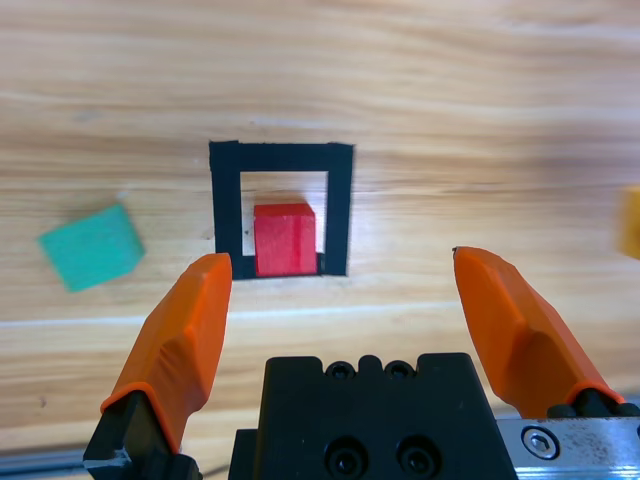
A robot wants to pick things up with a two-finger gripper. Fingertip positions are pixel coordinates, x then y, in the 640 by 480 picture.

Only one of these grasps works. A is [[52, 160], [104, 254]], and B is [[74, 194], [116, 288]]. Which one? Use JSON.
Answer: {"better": "B", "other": "finger_hits_object"}

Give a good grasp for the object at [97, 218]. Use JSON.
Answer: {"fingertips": [[80, 189], [130, 285]]}

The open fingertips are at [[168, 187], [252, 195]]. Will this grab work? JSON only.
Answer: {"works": false, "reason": "finger_hits_object"}

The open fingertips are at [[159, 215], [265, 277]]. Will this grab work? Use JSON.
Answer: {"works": false, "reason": "slips"}

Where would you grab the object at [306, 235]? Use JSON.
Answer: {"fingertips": [[239, 233], [323, 231]]}

